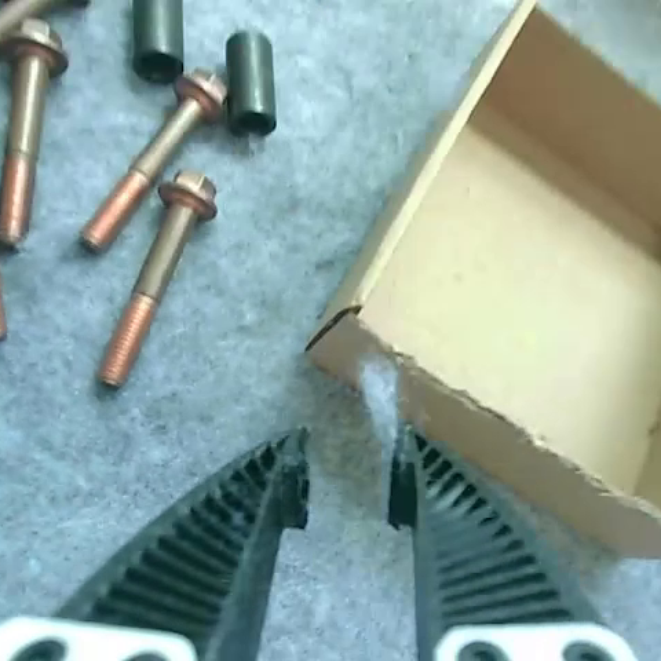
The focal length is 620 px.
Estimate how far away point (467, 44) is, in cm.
29.0
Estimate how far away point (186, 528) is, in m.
0.095
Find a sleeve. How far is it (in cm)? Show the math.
Pixel: (251, 81)
Edge pixels: (251, 30), (251, 134)
Span in pixels = 134 - 30 = 104 px
Actual span: about 3.7 cm
Depth = focal length * actual span / span in pixels = 620 * 3.7 / 104 = 22.1 cm
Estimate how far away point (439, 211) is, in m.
0.256
